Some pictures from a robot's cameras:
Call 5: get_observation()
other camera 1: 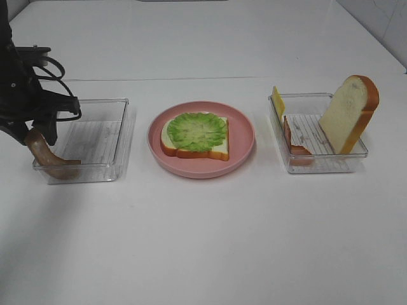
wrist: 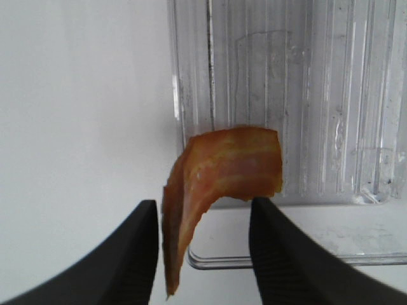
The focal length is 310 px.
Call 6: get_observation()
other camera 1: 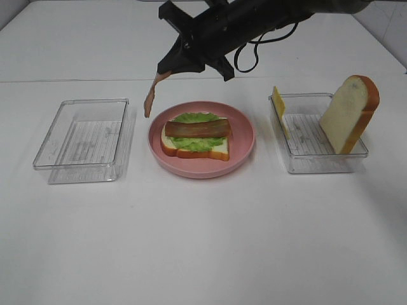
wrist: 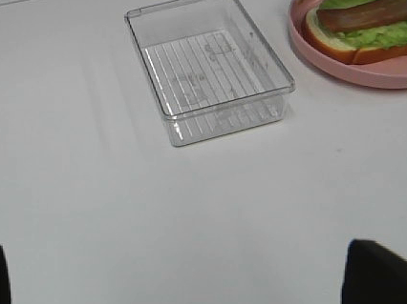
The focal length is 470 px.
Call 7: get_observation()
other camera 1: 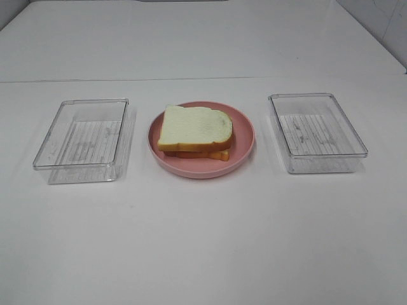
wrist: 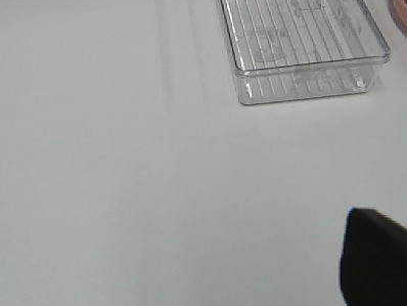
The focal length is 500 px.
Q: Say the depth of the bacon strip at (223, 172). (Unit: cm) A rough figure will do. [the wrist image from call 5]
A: 19 cm
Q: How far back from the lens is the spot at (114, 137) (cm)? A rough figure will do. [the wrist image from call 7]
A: 45 cm
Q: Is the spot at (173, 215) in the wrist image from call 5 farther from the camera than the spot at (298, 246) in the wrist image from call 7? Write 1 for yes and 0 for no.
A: 0
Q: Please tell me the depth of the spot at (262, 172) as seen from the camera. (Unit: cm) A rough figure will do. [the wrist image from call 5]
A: 19 cm
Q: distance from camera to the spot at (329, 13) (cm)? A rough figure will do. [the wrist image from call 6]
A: 55 cm
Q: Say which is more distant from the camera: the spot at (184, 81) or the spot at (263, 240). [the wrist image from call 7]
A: The spot at (184, 81)
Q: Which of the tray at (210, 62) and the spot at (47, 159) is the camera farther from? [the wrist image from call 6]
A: The tray at (210, 62)
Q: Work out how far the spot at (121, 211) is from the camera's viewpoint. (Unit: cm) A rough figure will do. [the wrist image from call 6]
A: 42 cm
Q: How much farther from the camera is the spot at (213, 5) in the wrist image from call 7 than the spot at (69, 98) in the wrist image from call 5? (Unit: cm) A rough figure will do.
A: 38 cm
